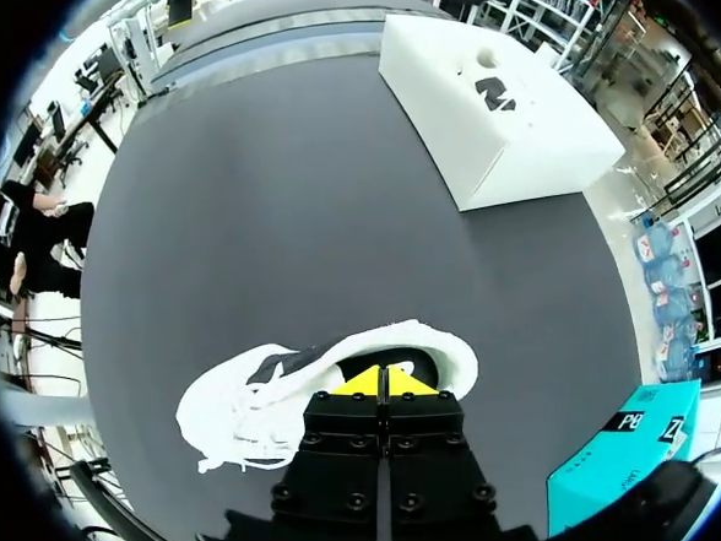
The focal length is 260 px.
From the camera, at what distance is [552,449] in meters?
0.213

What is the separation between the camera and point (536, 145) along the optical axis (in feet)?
0.613

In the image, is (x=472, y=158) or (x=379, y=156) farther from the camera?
(x=379, y=156)

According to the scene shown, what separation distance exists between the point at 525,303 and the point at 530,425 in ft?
0.531

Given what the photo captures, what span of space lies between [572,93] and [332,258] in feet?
1.665

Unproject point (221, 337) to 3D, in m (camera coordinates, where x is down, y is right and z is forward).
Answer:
(0.076, -0.161, 0.258)

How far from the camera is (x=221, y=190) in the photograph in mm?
319

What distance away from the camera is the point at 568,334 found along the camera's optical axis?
26.4cm

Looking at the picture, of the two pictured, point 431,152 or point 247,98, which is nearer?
point 431,152

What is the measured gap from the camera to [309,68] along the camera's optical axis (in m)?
0.428

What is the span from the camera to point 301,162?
33.4 cm

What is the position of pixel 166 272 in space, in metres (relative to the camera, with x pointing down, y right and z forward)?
(0.003, -0.267, 0.279)

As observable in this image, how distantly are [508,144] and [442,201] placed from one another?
0.451ft

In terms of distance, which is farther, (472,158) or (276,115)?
(276,115)

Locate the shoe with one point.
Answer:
[282,400]

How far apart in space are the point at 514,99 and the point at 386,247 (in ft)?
1.153

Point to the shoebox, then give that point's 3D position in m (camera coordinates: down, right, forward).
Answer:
(526, 155), at (-0.119, 0.166, 0.204)

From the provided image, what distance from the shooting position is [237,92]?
0.404 m

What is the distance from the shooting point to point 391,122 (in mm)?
364
